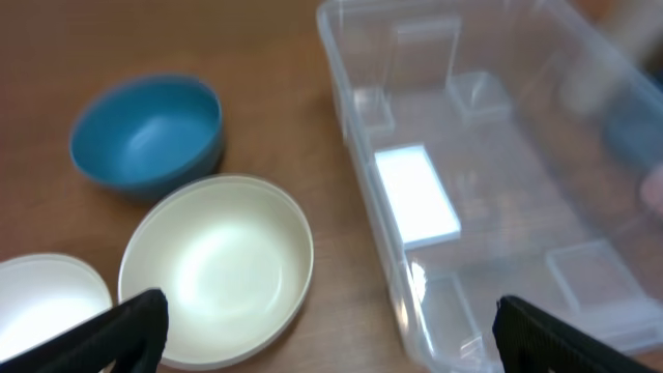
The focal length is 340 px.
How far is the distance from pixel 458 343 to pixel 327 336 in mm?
122

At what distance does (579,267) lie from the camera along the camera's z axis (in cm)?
34.7

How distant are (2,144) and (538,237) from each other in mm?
687

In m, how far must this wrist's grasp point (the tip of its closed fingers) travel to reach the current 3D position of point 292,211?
0.234

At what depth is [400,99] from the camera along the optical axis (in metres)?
0.475

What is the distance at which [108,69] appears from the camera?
0.530m

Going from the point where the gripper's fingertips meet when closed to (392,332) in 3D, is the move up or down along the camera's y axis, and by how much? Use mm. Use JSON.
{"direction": "down", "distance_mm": 103}

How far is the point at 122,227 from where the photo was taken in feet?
1.254

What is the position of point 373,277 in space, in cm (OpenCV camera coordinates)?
(4.1, 9.2, 34.7)

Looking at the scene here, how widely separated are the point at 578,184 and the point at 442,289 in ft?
0.725

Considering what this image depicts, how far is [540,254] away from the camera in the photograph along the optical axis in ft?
1.167

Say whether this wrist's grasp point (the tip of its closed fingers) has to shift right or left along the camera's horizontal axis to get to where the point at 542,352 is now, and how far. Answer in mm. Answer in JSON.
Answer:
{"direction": "right", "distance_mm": 48}

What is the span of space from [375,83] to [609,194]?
30.8 centimetres

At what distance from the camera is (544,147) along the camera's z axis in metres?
0.429

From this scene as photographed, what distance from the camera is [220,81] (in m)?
0.511

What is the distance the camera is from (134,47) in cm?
55.9

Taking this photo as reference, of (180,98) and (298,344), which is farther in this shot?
(180,98)

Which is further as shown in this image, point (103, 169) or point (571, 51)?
point (103, 169)

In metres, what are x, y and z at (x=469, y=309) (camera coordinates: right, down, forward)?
(0.134, 0.119, 0.328)

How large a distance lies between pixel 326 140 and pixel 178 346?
0.283 m

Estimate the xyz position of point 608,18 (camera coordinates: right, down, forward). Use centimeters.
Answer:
(47.6, -29.4, 57.6)

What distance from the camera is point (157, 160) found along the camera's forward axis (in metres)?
0.431

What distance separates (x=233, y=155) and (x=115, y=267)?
0.595ft

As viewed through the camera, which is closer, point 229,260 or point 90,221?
point 229,260

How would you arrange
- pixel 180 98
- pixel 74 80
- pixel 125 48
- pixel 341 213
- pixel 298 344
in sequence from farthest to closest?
pixel 125 48 > pixel 74 80 > pixel 180 98 > pixel 341 213 > pixel 298 344

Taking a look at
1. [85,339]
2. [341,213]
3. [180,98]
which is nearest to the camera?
[85,339]

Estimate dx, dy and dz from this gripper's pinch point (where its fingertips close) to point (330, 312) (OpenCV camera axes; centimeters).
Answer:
(-0.1, 8.8, 23.4)
